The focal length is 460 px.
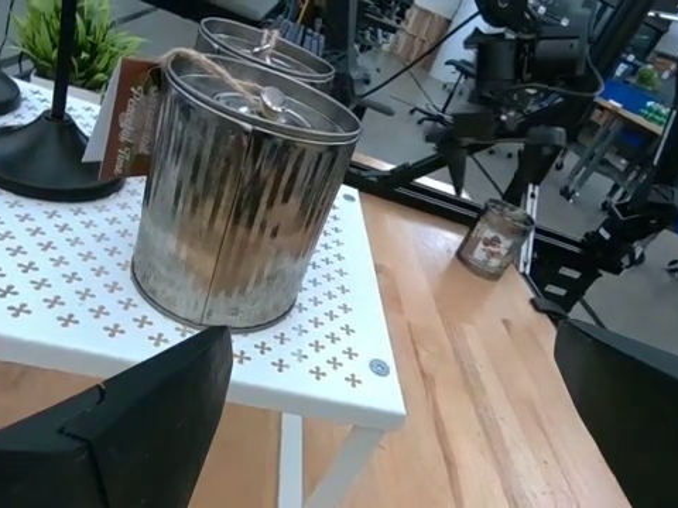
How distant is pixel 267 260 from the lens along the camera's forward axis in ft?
0.578

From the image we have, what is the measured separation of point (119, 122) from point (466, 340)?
16.66 inches

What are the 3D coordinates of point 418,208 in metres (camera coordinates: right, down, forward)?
(0.134, -0.077, 0.768)

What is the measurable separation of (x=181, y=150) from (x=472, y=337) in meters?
0.430

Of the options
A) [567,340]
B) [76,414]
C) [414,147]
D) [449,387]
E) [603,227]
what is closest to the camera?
[76,414]

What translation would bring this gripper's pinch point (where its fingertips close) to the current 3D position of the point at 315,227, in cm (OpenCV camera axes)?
(-2.2, -3.1, 7.4)

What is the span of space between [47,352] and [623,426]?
0.171 meters

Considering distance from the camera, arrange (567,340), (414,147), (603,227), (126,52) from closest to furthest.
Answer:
1. (567,340)
2. (126,52)
3. (603,227)
4. (414,147)

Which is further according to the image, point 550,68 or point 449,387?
point 550,68

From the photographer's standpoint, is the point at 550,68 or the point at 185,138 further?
the point at 550,68

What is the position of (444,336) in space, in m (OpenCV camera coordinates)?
(0.114, 0.090, 0.492)

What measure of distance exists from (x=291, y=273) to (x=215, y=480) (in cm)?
16.7

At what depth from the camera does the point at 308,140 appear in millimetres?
151

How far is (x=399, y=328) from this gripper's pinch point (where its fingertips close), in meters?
0.376

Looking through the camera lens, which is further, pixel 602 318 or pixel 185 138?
pixel 602 318

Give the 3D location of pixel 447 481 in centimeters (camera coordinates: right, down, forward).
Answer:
(8.1, 17.1, 33.8)

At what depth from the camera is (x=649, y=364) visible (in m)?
0.077

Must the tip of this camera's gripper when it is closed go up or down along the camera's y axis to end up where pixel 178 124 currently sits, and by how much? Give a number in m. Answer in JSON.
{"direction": "up", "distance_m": 0.063}

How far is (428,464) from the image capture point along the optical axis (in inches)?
13.60

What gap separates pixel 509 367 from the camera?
48.8 cm

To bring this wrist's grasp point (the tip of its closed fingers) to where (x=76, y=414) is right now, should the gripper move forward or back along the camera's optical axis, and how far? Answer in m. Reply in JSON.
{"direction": "back", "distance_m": 0.044}

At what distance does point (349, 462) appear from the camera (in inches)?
8.20

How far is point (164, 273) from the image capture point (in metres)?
0.180

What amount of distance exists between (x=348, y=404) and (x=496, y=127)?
0.503 metres

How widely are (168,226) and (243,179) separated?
0.124 ft

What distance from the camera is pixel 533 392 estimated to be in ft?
1.530

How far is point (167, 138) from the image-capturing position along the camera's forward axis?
0.518ft
